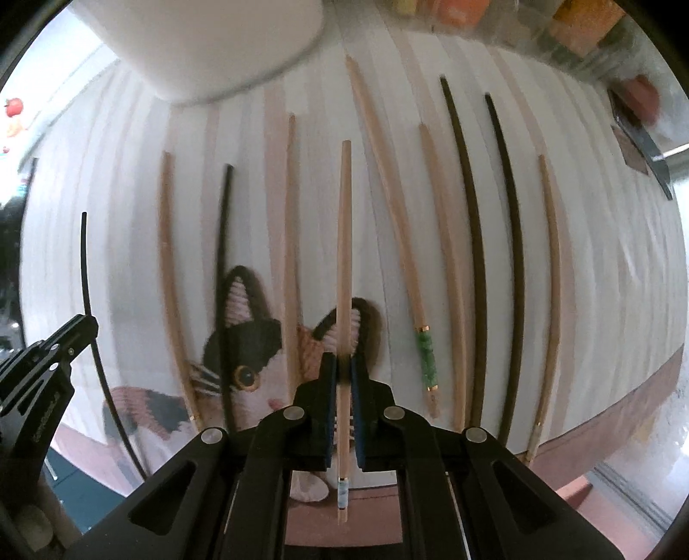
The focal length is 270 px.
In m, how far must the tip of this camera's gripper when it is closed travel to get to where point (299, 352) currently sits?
0.032

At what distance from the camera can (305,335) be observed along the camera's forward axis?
147 millimetres

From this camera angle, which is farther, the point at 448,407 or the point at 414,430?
the point at 448,407

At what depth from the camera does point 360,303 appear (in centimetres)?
14.4

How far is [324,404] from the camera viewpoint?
8.5 centimetres

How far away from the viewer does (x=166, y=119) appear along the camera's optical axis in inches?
5.95

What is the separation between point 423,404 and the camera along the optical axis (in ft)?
0.459

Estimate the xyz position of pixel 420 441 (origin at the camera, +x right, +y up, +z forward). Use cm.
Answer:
(2.2, -4.5, 6.4)

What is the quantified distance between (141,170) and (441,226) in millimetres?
228

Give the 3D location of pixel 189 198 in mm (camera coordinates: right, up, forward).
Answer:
(-107, 59, 154)

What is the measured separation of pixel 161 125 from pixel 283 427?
0.235m

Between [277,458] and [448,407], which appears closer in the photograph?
[277,458]

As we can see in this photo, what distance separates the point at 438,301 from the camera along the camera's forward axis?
0.142 metres

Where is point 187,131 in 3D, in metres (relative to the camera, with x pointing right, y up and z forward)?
(-0.120, 0.116, 0.151)

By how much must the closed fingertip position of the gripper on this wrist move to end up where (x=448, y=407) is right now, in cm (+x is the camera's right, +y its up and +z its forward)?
(6.2, -3.8, 1.1)

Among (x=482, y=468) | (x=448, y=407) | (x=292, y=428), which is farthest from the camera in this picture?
(x=448, y=407)

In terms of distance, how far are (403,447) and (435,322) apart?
0.291ft

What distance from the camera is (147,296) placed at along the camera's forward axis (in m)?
0.156

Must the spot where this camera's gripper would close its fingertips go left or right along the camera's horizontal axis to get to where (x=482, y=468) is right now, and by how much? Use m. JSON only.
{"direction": "right", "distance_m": 0.036}

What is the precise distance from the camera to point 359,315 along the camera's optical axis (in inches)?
5.68

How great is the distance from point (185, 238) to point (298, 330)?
0.328 feet

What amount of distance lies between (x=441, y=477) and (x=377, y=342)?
0.096m

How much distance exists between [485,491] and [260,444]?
62 millimetres

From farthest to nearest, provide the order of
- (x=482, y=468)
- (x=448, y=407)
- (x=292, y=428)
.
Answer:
(x=448, y=407) → (x=292, y=428) → (x=482, y=468)

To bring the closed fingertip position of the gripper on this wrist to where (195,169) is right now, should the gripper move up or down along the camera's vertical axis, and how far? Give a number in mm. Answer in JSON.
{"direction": "up", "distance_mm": 117}

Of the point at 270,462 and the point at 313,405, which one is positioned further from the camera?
the point at 313,405

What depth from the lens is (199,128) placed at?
0.150 metres
